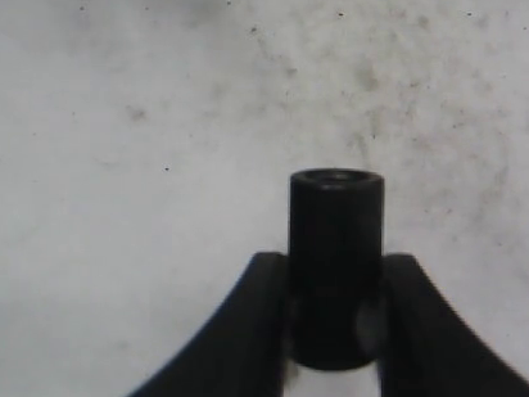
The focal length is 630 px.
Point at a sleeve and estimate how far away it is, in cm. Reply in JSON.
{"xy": [337, 216], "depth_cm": 11.0}
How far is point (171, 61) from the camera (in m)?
0.36
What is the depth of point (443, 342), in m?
0.09
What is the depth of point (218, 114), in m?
0.36
